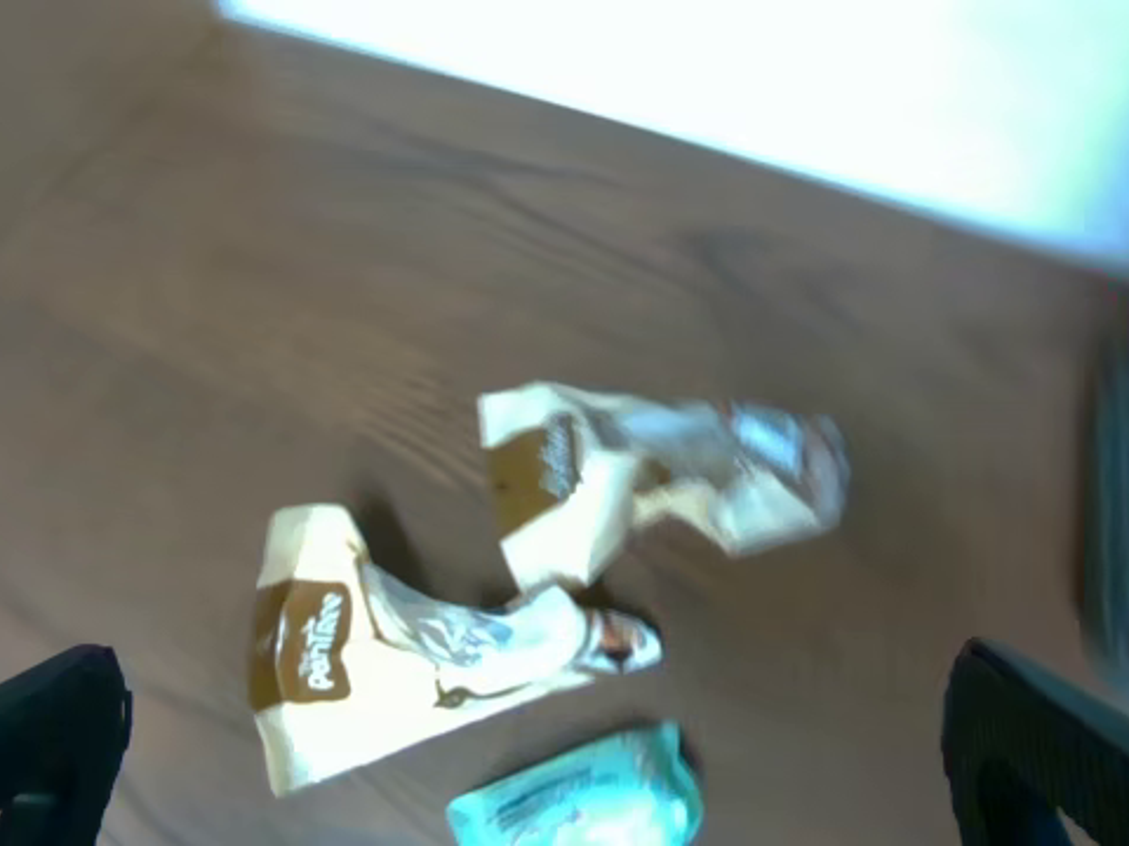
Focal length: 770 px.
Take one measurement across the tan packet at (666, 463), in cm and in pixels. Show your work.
Physical size ≈ 21.2 cm
Edges: (495, 495), (835, 432)
Apparent size = sqrt((835 - 495)^2 + (495 - 432)^2) = 346 px
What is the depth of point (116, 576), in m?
0.48
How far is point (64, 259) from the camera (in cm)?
61.6
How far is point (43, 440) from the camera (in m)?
0.53
